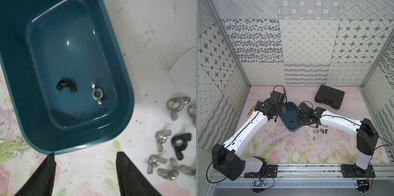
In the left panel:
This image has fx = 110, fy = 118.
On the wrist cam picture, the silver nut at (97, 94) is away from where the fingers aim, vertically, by 0.1 in up.
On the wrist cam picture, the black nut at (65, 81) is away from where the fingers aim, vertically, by 0.7 in up.
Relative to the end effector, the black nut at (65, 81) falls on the left.
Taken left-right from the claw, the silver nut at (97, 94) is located 0.8 in right.
